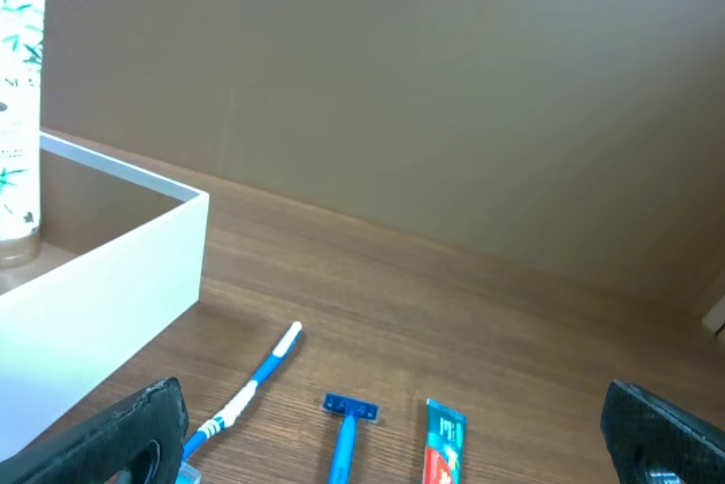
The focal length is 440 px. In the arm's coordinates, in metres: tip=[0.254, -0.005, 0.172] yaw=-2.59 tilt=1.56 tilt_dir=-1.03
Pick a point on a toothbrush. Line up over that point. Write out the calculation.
Toothbrush: at (228, 414)
Spot straight below the gripper: below the picture
Gap right in the picture ≈ -0.063 m
Gap up in the picture ≈ 0.131 m
Picture right, in the arm's axes = (cos(yaw), sin(yaw)) = (cos(-2.59), sin(-2.59)) = (-0.852, -0.524)
Picture up, in the arm's axes = (-sin(yaw), cos(yaw)) = (0.524, -0.852)
Move = gap right * picture right + gap up * picture up = -0.063 * (-0.852, -0.524) + 0.131 * (0.524, -0.852) = (0.122, -0.079) m
Target = tip + move = (0.254, -0.005) + (0.122, -0.079) = (0.376, -0.084) m
Length of the move = sqrt(0.122^2 + (-0.079)^2) = 0.145 m
Already lined up (within 0.02 m)? 0.145 >= 0.02, so no
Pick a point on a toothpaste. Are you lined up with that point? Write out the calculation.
Toothpaste: at (446, 422)
Spot straight below the gripper: below the picture
Gap right in the picture ≈ 0.087 m
Gap up in the picture ≈ 0.166 m
Picture right, in the arm's axes = (cos(yaw), sin(yaw)) = (cos(-2.59), sin(-2.59)) = (-0.852, -0.524)
Picture up, in the arm's axes = (-sin(yaw), cos(yaw)) = (0.524, -0.852)
Move = gap right * picture right + gap up * picture up = 0.087 * (-0.852, -0.524) + 0.166 * (0.524, -0.852) = (0.013, -0.187) m
Target = tip + move = (0.254, -0.005) + (0.013, -0.187) = (0.267, -0.192) m
Length of the move = sqrt(0.013^2 + (-0.187)^2) = 0.187 m
Lined up (within 0.02 m)? 0.187 >= 0.02, so no
